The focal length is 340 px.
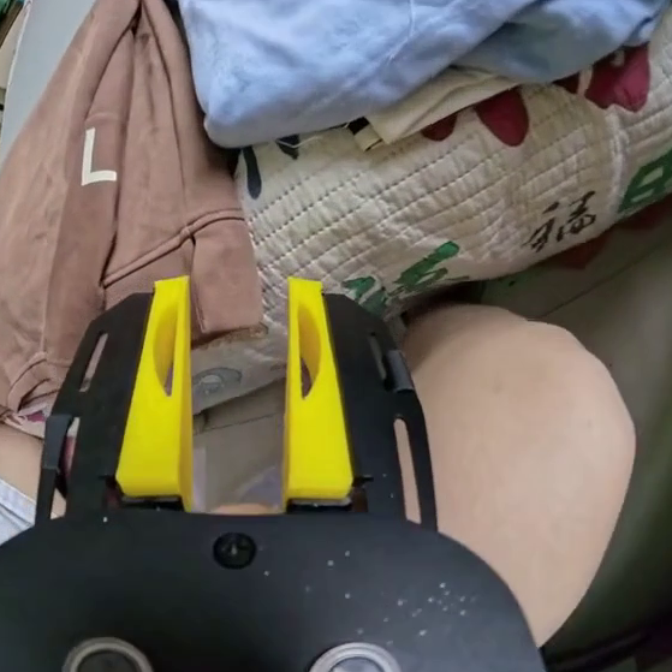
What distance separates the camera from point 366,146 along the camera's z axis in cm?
14.1

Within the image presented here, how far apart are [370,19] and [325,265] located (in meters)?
0.121

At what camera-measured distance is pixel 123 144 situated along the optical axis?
0.598 feet

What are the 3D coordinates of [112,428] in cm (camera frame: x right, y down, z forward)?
(-4.7, 2.2, 6.2)

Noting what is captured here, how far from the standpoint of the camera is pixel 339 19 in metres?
0.102

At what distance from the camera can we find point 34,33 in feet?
1.126

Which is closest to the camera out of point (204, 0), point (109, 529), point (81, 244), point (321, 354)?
point (109, 529)

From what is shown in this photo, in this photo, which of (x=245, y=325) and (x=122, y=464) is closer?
(x=122, y=464)

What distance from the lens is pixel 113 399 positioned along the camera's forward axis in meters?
0.066

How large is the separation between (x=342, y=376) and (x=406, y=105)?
11.6 cm

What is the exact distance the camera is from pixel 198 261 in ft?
0.511

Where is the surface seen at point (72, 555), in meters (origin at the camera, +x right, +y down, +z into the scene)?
(-0.039, 0.038, 0.038)

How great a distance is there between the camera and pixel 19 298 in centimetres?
22.6

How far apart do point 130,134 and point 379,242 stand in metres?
0.188

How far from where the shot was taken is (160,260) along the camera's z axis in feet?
0.564

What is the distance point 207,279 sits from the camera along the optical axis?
156 millimetres

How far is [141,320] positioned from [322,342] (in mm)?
52

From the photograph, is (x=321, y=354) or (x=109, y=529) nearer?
(x=109, y=529)

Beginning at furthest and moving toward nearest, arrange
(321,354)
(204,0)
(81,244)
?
1. (81,244)
2. (204,0)
3. (321,354)

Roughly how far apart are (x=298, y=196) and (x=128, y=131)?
0.490 feet

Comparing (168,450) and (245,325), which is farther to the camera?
(245,325)

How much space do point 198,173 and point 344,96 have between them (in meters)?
0.086

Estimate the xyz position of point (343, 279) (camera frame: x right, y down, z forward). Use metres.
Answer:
(0.005, -0.032, 0.194)
